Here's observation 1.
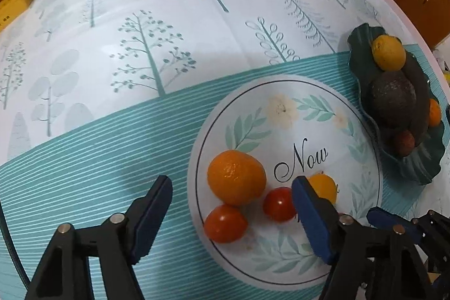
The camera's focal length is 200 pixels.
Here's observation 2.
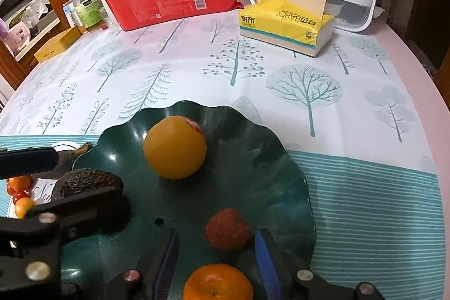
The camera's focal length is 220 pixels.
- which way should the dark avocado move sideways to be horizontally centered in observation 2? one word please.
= right
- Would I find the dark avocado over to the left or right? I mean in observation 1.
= right
